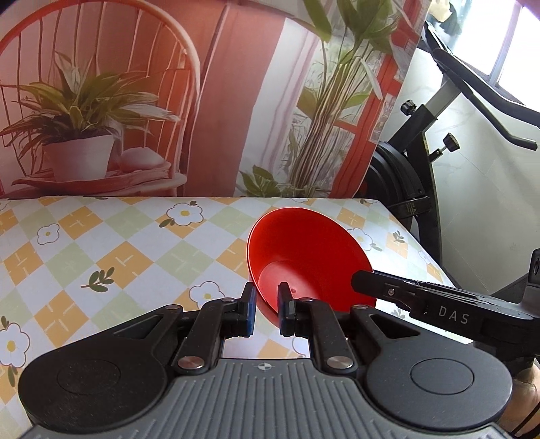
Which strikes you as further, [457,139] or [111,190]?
[457,139]

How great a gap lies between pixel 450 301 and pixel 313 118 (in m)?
0.45

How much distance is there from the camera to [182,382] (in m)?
0.05

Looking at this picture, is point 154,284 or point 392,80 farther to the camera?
point 392,80

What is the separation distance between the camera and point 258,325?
0.26m

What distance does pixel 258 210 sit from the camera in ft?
1.34

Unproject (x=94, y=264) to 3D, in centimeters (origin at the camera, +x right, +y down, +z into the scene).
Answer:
(-20.1, 4.3, 25.2)

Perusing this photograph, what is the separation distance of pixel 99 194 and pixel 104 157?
0.231 ft

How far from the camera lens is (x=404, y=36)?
386mm

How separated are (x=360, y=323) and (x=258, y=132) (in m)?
0.45

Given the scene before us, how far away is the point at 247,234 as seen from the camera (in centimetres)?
36.0

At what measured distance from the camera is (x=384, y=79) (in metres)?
0.47

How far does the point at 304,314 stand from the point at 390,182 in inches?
28.12

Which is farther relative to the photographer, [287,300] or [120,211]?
[120,211]

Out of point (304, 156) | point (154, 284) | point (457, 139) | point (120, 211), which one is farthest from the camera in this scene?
point (457, 139)

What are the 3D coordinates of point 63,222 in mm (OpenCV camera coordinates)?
(-281, -8, 274)

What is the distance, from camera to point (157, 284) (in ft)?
0.86

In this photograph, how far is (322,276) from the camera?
22.0 centimetres

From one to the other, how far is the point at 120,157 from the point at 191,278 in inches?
10.34

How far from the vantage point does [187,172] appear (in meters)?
0.47

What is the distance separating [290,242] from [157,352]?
0.548 feet

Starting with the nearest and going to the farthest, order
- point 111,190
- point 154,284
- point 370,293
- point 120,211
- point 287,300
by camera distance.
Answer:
point 287,300, point 370,293, point 154,284, point 120,211, point 111,190

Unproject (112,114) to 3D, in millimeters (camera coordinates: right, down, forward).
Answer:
(-234, -177, 314)
